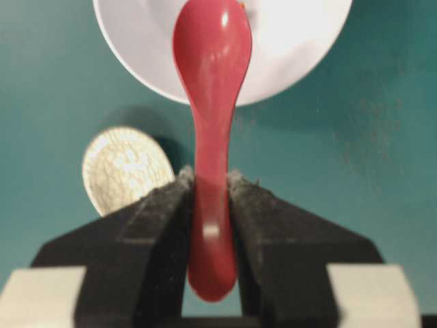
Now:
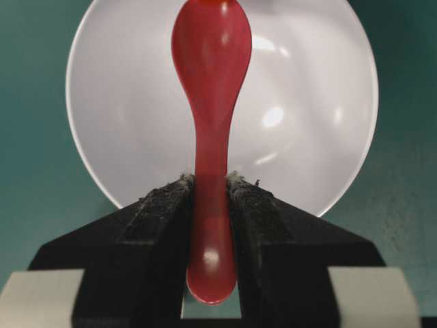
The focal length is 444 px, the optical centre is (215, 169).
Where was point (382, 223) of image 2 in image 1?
[370, 132]
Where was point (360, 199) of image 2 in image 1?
[349, 108]
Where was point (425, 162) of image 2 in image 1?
[405, 70]
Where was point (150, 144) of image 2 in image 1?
[160, 37]
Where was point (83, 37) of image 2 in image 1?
out of view
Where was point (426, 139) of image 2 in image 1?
[405, 49]
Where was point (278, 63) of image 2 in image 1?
out of view
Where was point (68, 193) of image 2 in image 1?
[75, 109]
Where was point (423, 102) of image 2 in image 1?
[400, 15]
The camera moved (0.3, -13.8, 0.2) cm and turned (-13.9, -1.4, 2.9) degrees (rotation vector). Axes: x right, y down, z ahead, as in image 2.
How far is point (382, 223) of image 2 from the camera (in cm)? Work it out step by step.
Same point in image 1: (370, 132)
Lens distortion: small
Corrected for the turn = (370, 132) rotated by (13.9, 1.4, -2.9) degrees = (386, 9)
Shift in y = 9 − 223 = -214 px
Pixels from centre = 9 − 169 = -160 px
Depth = (focal length × move down − pixels from centre × move ahead) ÷ shift = (444 × (-13.8) − (-160) × 0.2) ÷ (-214) = (-6127.2 − (-32)) ÷ (-214) = -6095.2 ÷ (-214) = 28.5 cm
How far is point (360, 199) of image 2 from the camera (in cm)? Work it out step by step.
Same point in image 1: (349, 108)
Lens distortion: small
Corrected for the turn = (349, 108) rotated by (13.9, 1.4, -2.9) degrees = (364, -17)
Shift in y = -17 − 199 = -216 px
Pixels from centre = -17 − 169 = -186 px
Depth = (focal length × move down − pixels from centre × move ahead) ÷ shift = (444 × (-13.8) − (-186) × 0.2) ÷ (-216) = (-6127.2 − (-37.2)) ÷ (-216) = -6090 ÷ (-216) = 28.2 cm
